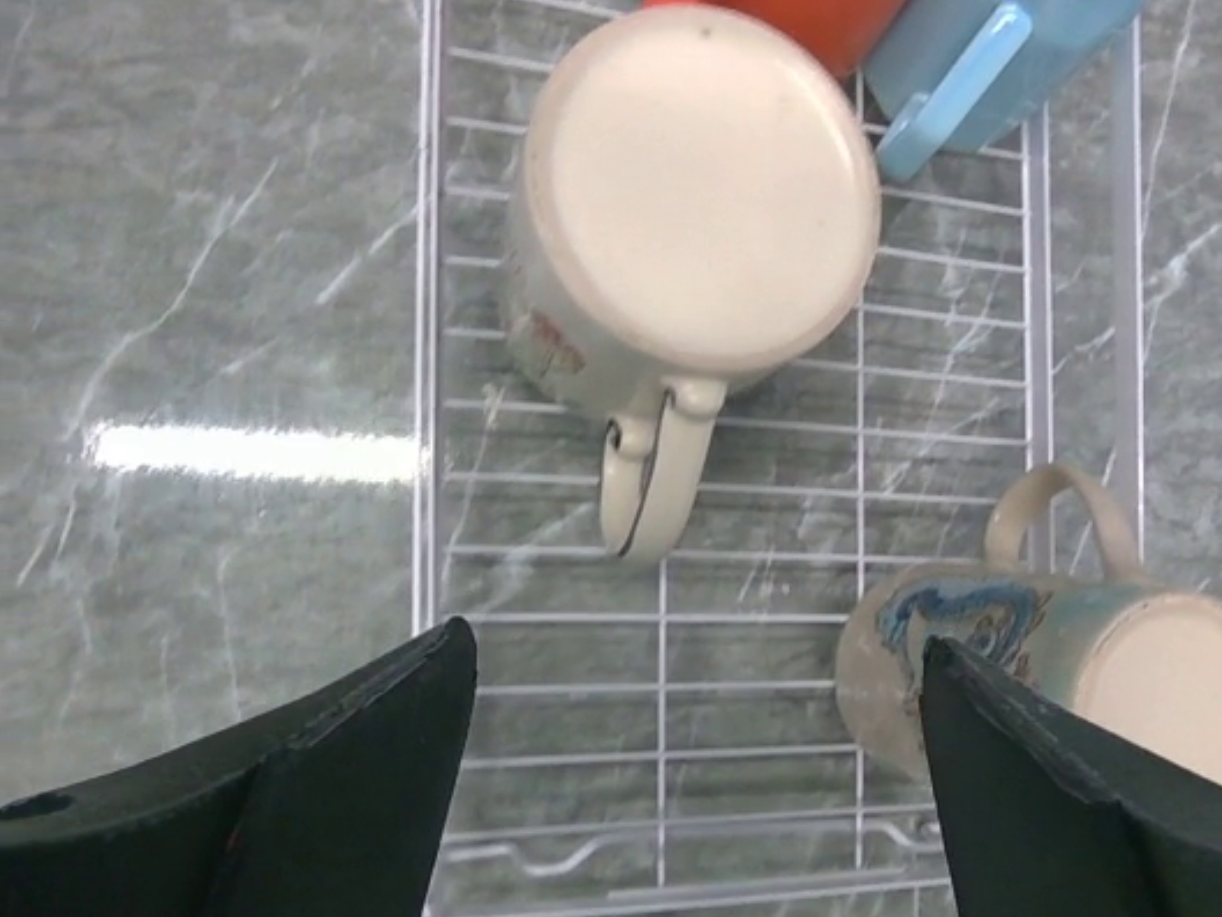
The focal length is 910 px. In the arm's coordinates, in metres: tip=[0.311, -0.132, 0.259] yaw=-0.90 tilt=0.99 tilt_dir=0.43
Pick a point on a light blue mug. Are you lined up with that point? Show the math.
Light blue mug: pixel (970, 61)
Going straight down, the gripper lands at: (529, 618)
Gap right in the image ≈ 0.134 m
Gap up in the image ≈ 0.198 m
Image right, in the arm's axes = (cos(yaw), sin(yaw)) = (cos(-0.90), sin(-0.90)) = (0.622, -0.783)
Image up, in the arm's axes = (-sin(yaw), cos(yaw)) = (0.783, 0.622)
Move = gap right × image right + gap up × image up = 0.134 × (0.622, -0.783) + 0.198 × (0.783, 0.622) = (0.238, 0.018) m
Goal = tip + move = (0.311, -0.132) + (0.238, 0.018) = (0.549, -0.114) m
Distance to move = √(0.238² + 0.018²) = 0.239 m
Lined up (within 0.02 m)? 0.239 ≥ 0.02, so no
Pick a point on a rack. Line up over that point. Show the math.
Rack: pixel (672, 804)
Going straight down, the gripper lands at: (529, 618)
Gap right in the image ≈ 0.064 m
Gap up in the image ≈ -0.082 m
Image right, in the arm's axes = (cos(yaw), sin(yaw)) = (cos(-0.90), sin(-0.90)) = (0.622, -0.783)
Image up, in the arm's axes = (-sin(yaw), cos(yaw)) = (0.783, 0.622)
Move = gap right × image right + gap up × image up = 0.064 × (0.622, -0.783) + (-0.082) × (0.783, 0.622) = (-0.024, -0.101) m
Goal = tip + move = (0.311, -0.132) + (-0.024, -0.101) = (0.287, -0.233) m
Distance to move = √((-0.024)² + (-0.101)²) = 0.104 m
Lined up already (within 0.02 m)? 0.104 ≥ 0.02, so no
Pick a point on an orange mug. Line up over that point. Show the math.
Orange mug: pixel (836, 17)
Going straight down, the gripper lands at: (529, 618)
Gap right in the image ≈ 0.087 m
Gap up in the image ≈ 0.211 m
Image right, in the arm's axes = (cos(yaw), sin(yaw)) = (cos(-0.90), sin(-0.90)) = (0.622, -0.783)
Image up, in the arm's axes = (-sin(yaw), cos(yaw)) = (0.783, 0.622)
Move = gap right × image right + gap up × image up = 0.087 × (0.622, -0.783) + 0.211 × (0.783, 0.622) = (0.219, 0.063) m
Goal = tip + move = (0.311, -0.132) + (0.219, 0.063) = (0.530, -0.069) m
Distance to move = √(0.219² + 0.063²) = 0.228 m
Lined up already (within 0.02 m)? 0.228 ≥ 0.02, so no
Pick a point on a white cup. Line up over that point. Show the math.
White cup: pixel (697, 195)
Going straight down, the gripper lands at: (529, 618)
Gap right in the image ≈ 0.024 m
Gap up in the image ≈ 0.117 m
Image right, in the arm's axes = (cos(yaw), sin(yaw)) = (cos(-0.90), sin(-0.90)) = (0.622, -0.783)
Image up, in the arm's axes = (-sin(yaw), cos(yaw)) = (0.783, 0.622)
Move = gap right × image right + gap up × image up = 0.024 × (0.622, -0.783) + 0.117 × (0.783, 0.622) = (0.107, 0.054) m
Goal = tip + move = (0.311, -0.132) + (0.107, 0.054) = (0.418, -0.078) m
Distance to move = √(0.107² + 0.054²) = 0.120 m
Lined up already (within 0.02 m)? 0.120 ≥ 0.02, so no
